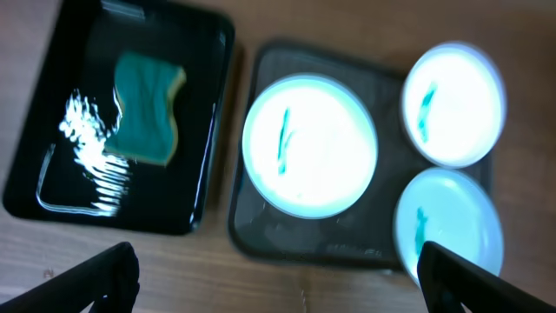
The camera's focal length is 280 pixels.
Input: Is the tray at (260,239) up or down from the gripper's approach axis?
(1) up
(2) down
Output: (2) down
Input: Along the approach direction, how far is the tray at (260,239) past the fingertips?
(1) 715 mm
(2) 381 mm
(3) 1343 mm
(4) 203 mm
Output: (4) 203 mm
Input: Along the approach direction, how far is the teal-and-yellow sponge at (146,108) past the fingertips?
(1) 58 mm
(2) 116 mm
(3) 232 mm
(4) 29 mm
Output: (3) 232 mm
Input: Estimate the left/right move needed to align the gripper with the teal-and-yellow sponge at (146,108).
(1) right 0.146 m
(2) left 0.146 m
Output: (2) left 0.146 m
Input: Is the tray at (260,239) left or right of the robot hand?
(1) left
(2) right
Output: (1) left
